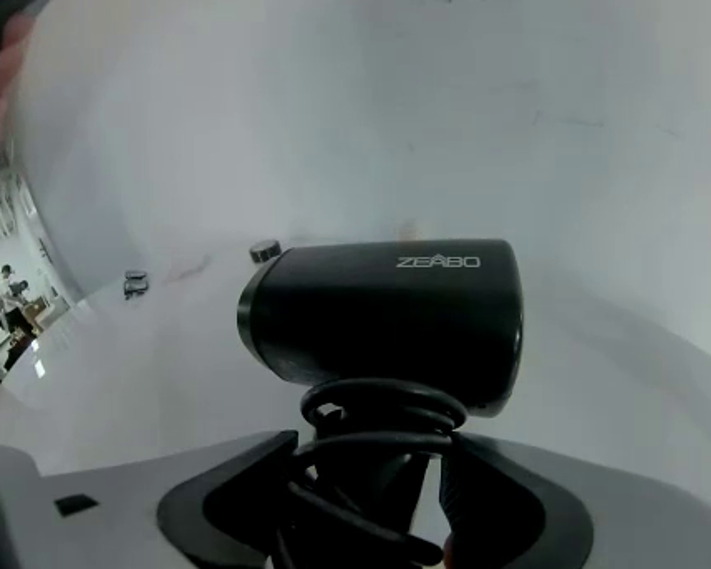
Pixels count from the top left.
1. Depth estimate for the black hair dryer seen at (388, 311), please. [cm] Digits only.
9.6
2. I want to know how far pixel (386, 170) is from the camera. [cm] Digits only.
32.9
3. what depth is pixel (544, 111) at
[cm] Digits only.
21.6
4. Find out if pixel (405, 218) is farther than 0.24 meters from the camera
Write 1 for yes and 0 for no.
1
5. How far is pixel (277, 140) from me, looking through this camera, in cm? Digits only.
36.4
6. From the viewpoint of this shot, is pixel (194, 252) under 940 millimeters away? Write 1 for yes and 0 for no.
1
